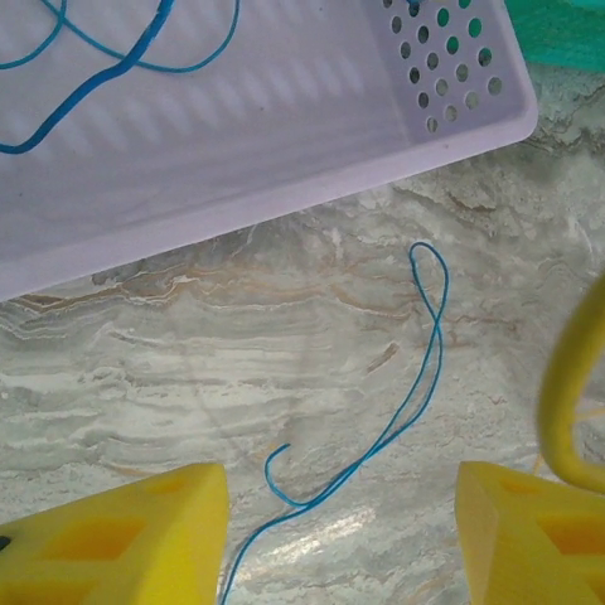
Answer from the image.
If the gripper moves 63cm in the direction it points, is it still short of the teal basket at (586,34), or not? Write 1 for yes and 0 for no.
0
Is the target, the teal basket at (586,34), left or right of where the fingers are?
For the teal basket at (586,34), it's right.
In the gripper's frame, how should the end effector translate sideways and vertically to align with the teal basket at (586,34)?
It's 14.6cm right and 9.1cm up in the gripper's frame.
